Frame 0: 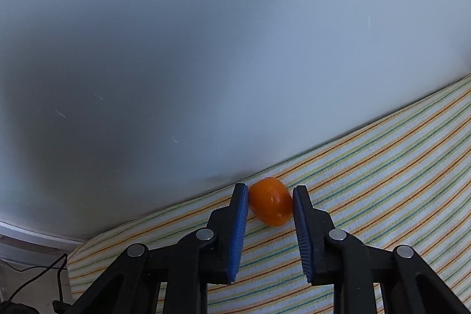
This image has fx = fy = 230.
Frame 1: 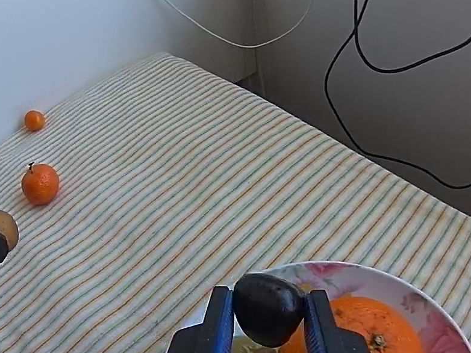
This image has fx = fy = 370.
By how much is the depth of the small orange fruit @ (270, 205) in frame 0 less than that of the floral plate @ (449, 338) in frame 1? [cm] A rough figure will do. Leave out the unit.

7

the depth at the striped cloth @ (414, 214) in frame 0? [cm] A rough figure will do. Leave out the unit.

10

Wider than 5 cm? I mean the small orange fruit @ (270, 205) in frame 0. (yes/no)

no

